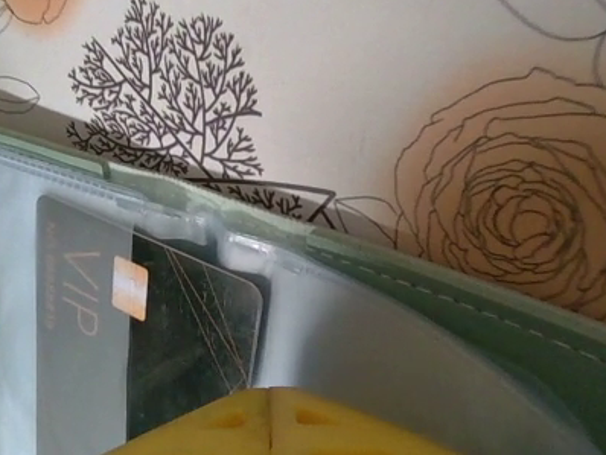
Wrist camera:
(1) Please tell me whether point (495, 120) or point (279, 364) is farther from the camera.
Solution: Point (279, 364)
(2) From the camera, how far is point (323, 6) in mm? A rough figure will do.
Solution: 85 millimeters
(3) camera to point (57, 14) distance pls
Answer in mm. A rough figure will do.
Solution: 113 millimeters
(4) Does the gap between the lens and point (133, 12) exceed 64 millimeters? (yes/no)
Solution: Yes
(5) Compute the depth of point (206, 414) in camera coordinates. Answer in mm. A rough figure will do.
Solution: 81 millimeters
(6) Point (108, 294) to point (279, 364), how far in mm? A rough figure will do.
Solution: 41 millimeters
